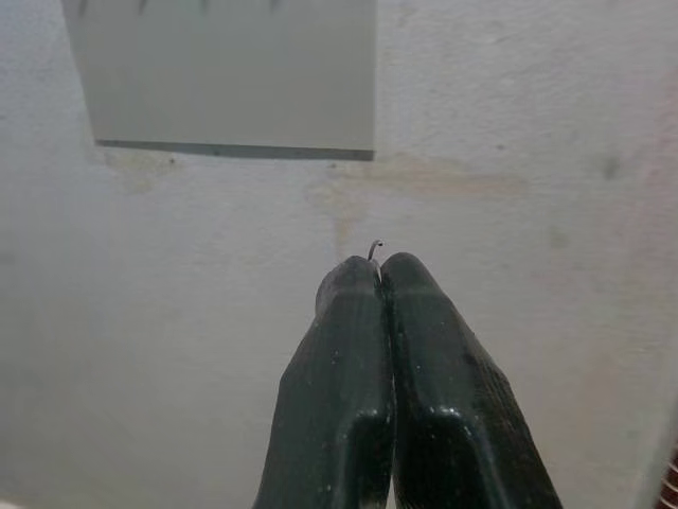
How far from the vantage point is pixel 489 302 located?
385 mm

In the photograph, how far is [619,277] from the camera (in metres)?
0.34

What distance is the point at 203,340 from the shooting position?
0.51 meters

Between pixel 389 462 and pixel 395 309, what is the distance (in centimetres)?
2.4

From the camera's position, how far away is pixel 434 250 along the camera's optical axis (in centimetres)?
38.0

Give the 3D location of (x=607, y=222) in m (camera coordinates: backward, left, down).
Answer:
(-0.330, -0.206, -0.022)

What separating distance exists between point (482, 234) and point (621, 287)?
0.385ft

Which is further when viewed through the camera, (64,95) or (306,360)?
(64,95)

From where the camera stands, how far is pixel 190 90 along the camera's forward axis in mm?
384

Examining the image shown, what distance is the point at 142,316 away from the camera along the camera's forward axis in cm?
53.0

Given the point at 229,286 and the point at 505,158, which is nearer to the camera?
the point at 505,158

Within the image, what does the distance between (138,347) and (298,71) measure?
409 millimetres

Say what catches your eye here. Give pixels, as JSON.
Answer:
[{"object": "thin wire", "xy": [373, 247]}]

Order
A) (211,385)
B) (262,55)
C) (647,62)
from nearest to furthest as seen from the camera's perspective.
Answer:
(647,62), (262,55), (211,385)

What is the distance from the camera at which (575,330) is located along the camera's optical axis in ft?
1.22

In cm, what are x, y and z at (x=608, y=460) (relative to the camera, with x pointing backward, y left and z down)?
(-41.3, -25.9, 20.2)

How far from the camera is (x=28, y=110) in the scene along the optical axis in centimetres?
45.5

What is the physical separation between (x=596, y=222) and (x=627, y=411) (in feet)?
0.61
